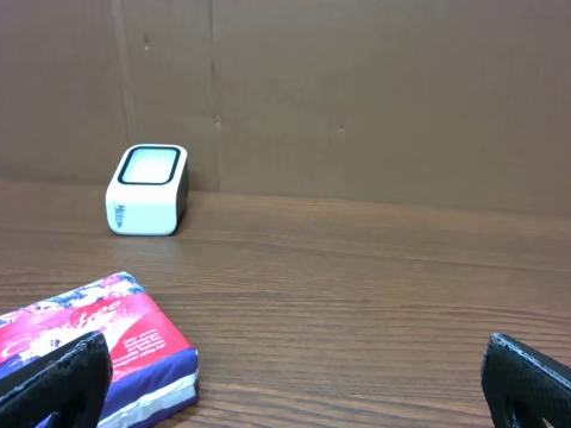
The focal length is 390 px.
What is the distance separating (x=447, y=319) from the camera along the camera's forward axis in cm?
38.0

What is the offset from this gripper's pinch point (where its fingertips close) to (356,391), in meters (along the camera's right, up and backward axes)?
(0.054, -0.105, -0.206)

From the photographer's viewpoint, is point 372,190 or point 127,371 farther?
point 372,190

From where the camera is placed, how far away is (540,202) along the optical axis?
0.612m

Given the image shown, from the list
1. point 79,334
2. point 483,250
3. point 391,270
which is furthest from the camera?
point 483,250

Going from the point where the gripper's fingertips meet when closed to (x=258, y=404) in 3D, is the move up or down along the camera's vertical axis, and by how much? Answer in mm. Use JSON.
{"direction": "down", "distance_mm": 108}

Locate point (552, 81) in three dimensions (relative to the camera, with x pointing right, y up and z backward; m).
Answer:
(0.378, 0.188, -0.531)

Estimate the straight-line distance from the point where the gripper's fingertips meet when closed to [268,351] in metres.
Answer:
0.258

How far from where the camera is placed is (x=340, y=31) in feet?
1.747

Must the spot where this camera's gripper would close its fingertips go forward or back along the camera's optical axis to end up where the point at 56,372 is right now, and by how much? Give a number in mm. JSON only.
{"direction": "back", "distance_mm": 19}

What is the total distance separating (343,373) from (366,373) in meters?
0.020

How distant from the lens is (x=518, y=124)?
0.562 meters

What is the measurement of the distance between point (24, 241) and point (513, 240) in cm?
64.9

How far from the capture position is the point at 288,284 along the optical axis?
425mm

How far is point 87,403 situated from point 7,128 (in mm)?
727

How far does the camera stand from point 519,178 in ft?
1.963

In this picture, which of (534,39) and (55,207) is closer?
(534,39)

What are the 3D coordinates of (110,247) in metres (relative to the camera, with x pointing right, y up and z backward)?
(-0.218, -0.042, -0.484)

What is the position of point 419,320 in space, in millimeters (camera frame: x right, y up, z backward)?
(132, -105, -378)

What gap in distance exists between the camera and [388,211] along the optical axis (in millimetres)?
604

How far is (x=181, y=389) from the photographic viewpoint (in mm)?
268

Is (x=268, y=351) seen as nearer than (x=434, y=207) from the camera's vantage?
Yes

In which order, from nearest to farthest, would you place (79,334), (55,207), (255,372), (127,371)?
(127,371)
(79,334)
(255,372)
(55,207)

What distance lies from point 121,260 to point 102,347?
393 millimetres

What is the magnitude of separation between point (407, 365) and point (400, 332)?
40 mm

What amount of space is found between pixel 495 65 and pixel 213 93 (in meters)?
0.409

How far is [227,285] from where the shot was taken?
0.420m
